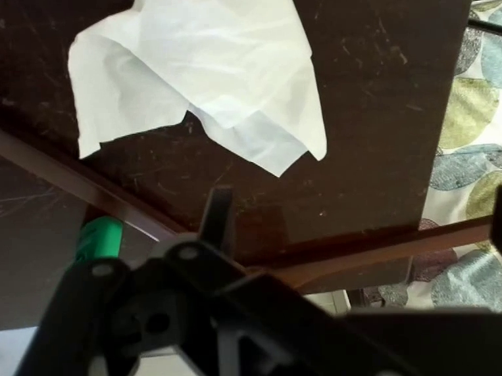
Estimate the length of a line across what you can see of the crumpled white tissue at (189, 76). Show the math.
Physical size ≈ 13.9 cm
Endpoints: (73, 92), (311, 60)
Apparent size = sqrt((311 - 73)^2 + (92 - 60)^2) = 240 px
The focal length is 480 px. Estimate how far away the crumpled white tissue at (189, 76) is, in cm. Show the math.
Distance = focal length * physical size / apparent size = 480 * 13.9 / 240 = 27.8 cm
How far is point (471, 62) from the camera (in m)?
0.754
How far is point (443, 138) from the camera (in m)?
0.825
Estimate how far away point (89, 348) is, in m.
0.085
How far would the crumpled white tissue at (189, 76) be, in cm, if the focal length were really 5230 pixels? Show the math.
Distance = focal length * physical size / apparent size = 5230 * 13.9 / 240 = 302.9 cm
